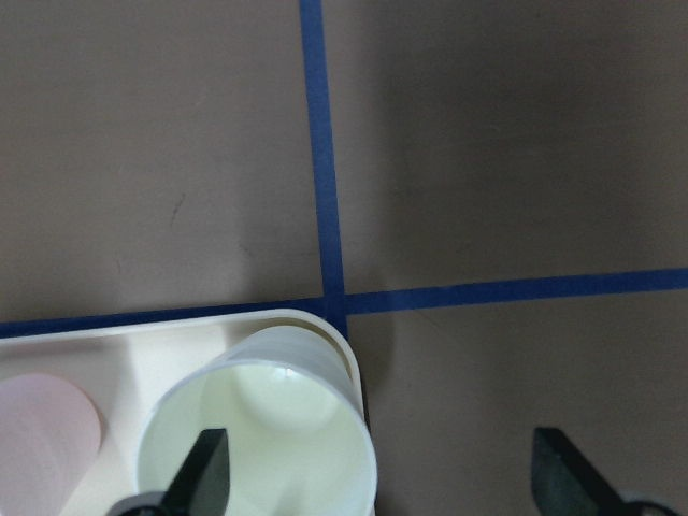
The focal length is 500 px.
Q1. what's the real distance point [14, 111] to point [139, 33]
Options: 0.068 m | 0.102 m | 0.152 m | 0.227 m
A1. 0.068 m

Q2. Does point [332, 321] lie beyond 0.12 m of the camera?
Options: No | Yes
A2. Yes

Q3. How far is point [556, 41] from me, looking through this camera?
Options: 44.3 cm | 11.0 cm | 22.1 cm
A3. 22.1 cm

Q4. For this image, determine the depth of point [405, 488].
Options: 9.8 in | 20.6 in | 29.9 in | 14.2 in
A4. 9.8 in

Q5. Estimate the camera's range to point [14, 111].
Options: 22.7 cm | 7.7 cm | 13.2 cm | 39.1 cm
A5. 22.7 cm

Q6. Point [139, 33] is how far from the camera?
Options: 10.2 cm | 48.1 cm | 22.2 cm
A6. 22.2 cm

